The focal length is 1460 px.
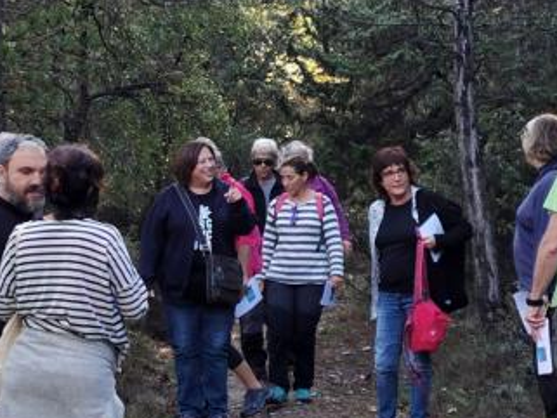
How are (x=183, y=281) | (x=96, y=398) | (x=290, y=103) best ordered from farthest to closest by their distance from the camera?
(x=290, y=103)
(x=183, y=281)
(x=96, y=398)

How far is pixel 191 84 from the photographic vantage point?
16.2 m

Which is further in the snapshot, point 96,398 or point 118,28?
point 118,28

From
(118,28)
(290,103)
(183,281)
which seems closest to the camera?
(183,281)

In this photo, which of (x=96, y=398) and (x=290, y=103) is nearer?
(x=96, y=398)

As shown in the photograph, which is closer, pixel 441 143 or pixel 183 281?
pixel 183 281

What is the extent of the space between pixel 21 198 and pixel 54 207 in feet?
2.15

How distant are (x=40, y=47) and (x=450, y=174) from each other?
5021 mm

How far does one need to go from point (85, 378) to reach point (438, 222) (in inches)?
168

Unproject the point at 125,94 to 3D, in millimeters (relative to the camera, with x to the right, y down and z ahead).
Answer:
(-1672, -1256, 15963)

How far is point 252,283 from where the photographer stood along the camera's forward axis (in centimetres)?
1161

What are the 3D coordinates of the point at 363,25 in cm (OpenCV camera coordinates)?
(92, -200, 1579)

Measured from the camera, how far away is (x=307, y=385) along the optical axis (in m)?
11.8

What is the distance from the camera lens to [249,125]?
19164mm

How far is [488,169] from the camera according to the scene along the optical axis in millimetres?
16144

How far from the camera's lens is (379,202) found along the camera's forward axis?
33.1 feet

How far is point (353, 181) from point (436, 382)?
17.8 ft

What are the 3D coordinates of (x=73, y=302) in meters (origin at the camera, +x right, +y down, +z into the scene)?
(-0.84, 0.38, 5.98)

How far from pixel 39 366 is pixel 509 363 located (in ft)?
21.9

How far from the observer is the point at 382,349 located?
987 centimetres

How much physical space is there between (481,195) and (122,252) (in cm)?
839

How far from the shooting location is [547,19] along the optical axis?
16286mm

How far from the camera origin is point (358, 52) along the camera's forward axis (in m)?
16.6
